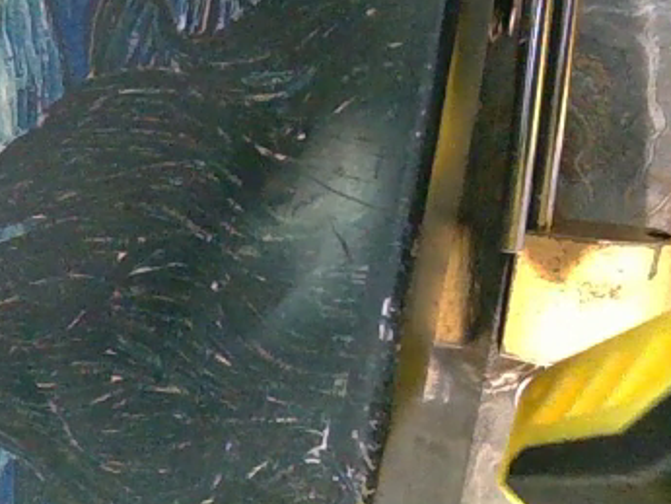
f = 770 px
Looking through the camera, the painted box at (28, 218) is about 10.5 cm away.
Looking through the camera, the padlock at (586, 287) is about 14.2 cm away.
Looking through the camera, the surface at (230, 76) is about 9.5 cm away.
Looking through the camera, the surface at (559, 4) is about 12.4 cm away.
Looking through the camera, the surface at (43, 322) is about 10.3 cm away.
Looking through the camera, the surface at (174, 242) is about 9.7 cm away.
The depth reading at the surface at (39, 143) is 10.5 cm.
